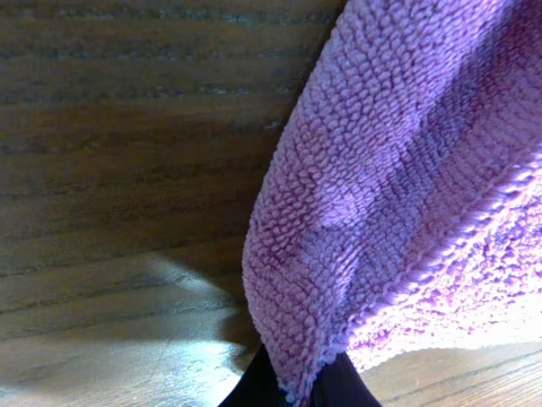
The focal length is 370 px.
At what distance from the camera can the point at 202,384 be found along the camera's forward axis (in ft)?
0.315

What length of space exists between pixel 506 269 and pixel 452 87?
52 mm

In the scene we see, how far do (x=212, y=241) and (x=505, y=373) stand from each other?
16.3cm

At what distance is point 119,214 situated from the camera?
2.58 inches

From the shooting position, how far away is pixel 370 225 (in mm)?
71

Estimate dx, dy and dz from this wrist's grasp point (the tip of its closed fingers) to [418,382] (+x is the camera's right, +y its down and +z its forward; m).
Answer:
(0.050, 0.034, 0.040)

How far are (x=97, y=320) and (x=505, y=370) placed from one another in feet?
0.563

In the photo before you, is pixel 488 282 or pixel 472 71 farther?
pixel 488 282

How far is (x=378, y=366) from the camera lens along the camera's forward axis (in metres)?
0.119

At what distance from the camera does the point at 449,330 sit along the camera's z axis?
9.4 centimetres

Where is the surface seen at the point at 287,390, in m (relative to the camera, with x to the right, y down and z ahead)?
(0.003, 0.032, 0.063)

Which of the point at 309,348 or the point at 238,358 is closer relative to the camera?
the point at 309,348

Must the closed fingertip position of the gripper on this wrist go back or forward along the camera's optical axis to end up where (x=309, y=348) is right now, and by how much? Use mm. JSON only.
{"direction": "back", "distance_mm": 32}

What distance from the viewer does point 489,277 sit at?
0.087 m

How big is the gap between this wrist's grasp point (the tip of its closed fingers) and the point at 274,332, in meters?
0.032

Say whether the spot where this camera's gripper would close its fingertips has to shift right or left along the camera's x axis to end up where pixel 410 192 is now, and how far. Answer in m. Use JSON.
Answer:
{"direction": "right", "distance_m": 0.022}

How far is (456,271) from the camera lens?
0.085 m

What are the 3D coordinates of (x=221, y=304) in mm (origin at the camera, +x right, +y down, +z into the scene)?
(-11, 23, 84)

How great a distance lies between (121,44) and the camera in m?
0.053

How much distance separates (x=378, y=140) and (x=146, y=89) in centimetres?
3.9

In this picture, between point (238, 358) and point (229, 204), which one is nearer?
point (229, 204)

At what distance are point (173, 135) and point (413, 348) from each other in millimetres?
83

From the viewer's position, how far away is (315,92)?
60 mm

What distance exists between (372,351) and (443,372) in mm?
67

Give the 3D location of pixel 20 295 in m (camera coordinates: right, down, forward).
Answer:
(-0.044, 0.016, 0.068)
